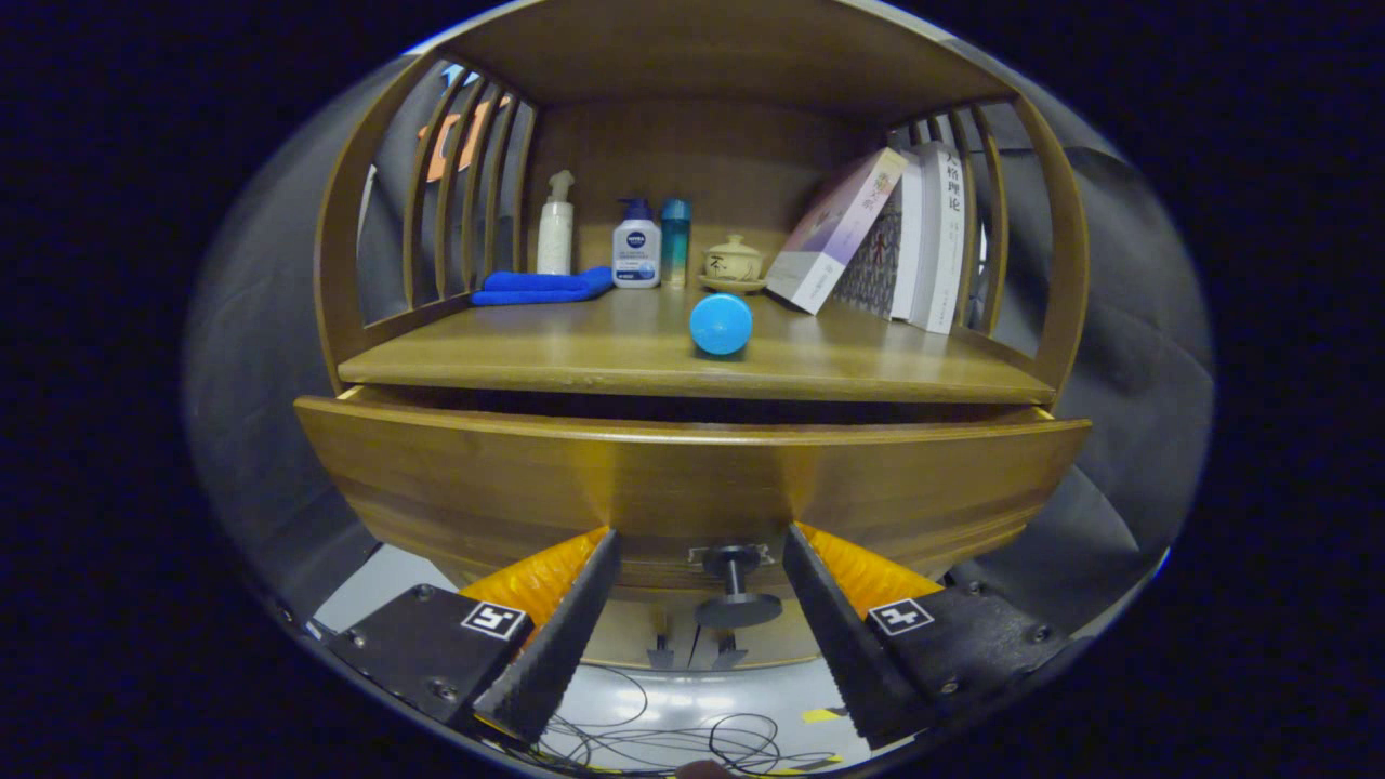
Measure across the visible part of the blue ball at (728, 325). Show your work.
Real span ~ 3.0 cm
Opposite edges: (689, 325), (752, 325)
Span in the image = 752 - 689 = 63 px
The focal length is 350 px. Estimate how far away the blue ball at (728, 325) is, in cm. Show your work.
Distance from the camera = focal length * real span / span in the image = 350 * 3.0 / 63 = 16.7 cm
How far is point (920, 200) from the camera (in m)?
0.26
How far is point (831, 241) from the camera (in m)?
0.28
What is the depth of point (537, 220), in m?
0.39
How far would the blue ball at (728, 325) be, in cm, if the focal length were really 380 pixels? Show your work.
Distance from the camera = focal length * real span / span in the image = 380 * 3.0 / 63 = 18.1 cm
